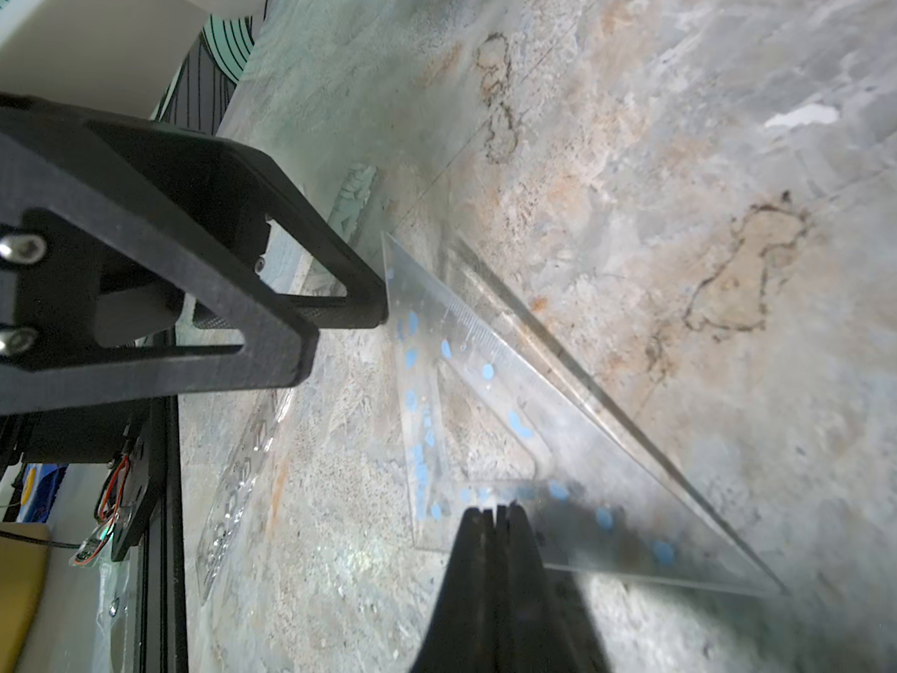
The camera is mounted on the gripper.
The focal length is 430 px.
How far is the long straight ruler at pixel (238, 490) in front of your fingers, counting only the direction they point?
8.1 centimetres
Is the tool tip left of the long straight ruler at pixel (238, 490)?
no
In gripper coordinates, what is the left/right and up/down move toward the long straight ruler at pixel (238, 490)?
12.1 centimetres to the left / 8.9 centimetres down
